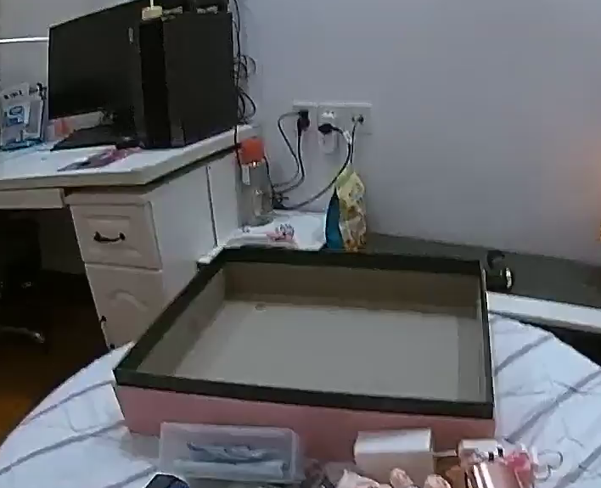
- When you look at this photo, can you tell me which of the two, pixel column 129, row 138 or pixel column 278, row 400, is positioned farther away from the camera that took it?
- pixel column 129, row 138
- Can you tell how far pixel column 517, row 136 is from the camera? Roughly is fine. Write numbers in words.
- one hundred thirty-one centimetres
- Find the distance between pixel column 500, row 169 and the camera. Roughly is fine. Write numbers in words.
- one hundred thirty-six centimetres
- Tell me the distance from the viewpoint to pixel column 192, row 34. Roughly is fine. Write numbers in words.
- one hundred thirty-four centimetres
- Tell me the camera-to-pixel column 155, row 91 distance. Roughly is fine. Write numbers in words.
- one hundred thirty-five centimetres
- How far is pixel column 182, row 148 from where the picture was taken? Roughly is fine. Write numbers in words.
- one hundred thirty-eight centimetres
